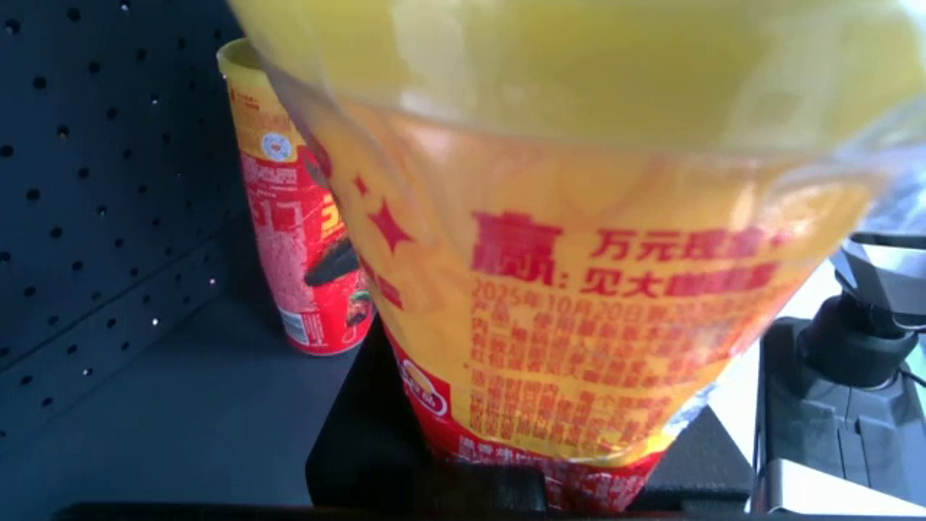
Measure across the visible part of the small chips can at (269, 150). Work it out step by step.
Real size ≈ 18.5 cm
Edges: (231, 41), (340, 351)
Size in pixels = √((340 − 231)² + (351 − 41)²) = 329 px
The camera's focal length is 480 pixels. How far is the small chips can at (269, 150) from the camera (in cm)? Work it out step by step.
Distance from the camera = focal length × real size ÷ size in pixels = 480 × 18.5 ÷ 329 = 27.0 cm
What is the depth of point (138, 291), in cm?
27.2
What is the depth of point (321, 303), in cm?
28.1
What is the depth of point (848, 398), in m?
0.447
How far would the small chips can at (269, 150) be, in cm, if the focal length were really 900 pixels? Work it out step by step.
Distance from the camera = focal length × real size ÷ size in pixels = 900 × 18.5 ÷ 329 = 50.6 cm
